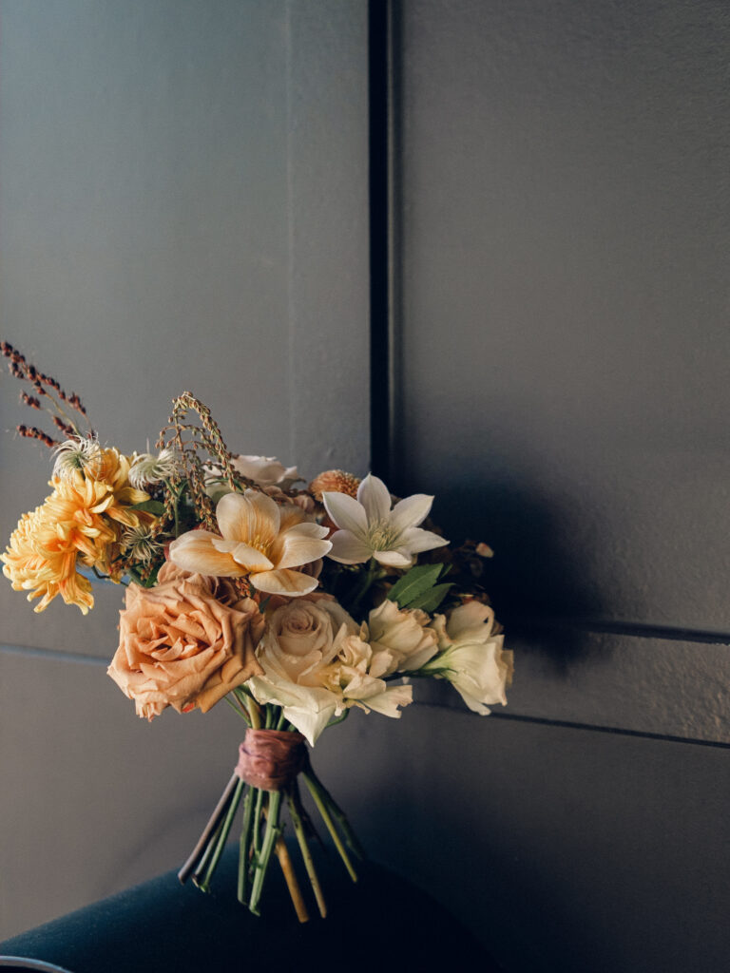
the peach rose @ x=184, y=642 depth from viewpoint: 635mm
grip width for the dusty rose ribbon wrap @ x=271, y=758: 39mm
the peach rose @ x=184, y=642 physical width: 86mm
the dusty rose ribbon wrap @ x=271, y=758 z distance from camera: 729mm
